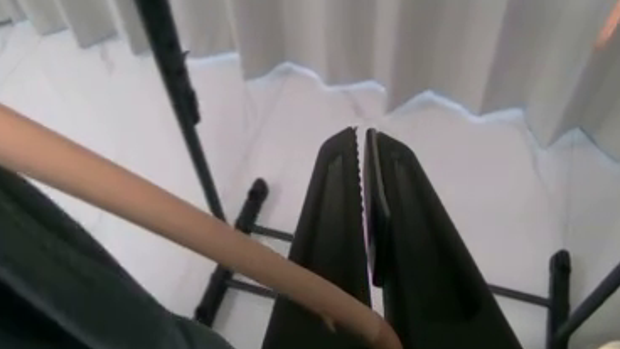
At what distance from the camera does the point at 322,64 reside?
1.54 metres

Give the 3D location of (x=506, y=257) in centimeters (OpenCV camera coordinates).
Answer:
(44.9, 18.8, 124.0)

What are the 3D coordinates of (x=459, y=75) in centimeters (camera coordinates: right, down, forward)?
(39.1, -26.0, 141.8)

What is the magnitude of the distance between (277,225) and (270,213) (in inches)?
1.50

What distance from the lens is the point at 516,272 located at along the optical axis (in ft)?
4.00

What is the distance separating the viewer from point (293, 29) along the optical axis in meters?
1.50

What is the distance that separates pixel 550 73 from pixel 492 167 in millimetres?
267

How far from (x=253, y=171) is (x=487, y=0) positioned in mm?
695

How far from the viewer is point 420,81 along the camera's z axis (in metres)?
1.47

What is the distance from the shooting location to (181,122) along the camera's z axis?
878 millimetres

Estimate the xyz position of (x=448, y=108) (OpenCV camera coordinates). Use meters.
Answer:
(0.385, -0.181, 1.500)

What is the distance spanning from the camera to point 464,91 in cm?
144.8

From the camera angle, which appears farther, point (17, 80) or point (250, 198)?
point (17, 80)

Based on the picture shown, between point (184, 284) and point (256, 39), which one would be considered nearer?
point (184, 284)

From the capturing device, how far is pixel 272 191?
1.38 meters

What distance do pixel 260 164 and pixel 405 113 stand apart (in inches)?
16.63

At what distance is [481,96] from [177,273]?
0.88m

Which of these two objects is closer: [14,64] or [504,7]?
[504,7]

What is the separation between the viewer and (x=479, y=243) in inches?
49.63

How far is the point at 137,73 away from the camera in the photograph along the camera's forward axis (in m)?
1.62

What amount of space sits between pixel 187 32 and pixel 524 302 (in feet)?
3.76
